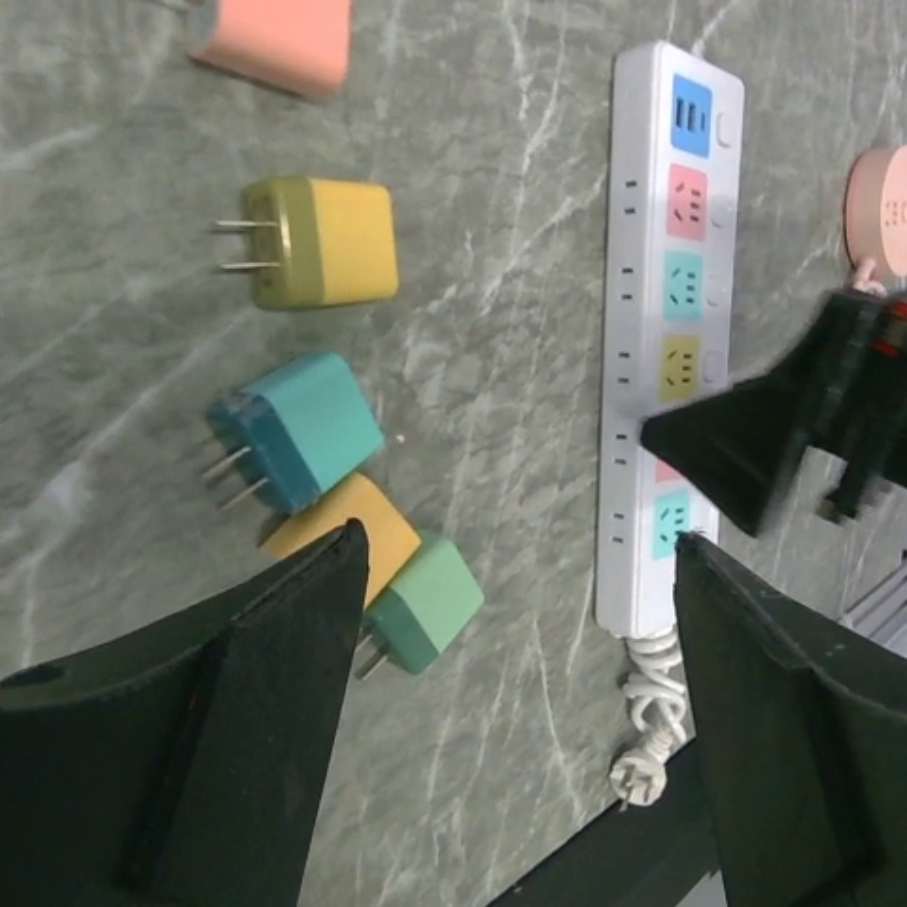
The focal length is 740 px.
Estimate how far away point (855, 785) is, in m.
0.062
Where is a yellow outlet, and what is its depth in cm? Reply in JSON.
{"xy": [679, 348], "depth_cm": 38.6}
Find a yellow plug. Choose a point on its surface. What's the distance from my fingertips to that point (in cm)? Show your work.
Where the fingertips would meet: pixel (519, 546), depth ≈ 14.9 cm
Yellow plug: pixel (318, 235), depth ≈ 24.2 cm
Forward = object depth − fingertip depth = 24.2 − 14.9 = 9.3 cm
Right of the fingertips ≈ -7.0 cm
Down from the fingertips ≈ -9.1 cm
Total distance = √(forward² + right² + down²) = √(9.3² + (-7.0)² + (-9.1)²) = 14.8 cm
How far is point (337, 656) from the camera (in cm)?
13.0
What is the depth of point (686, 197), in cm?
37.3
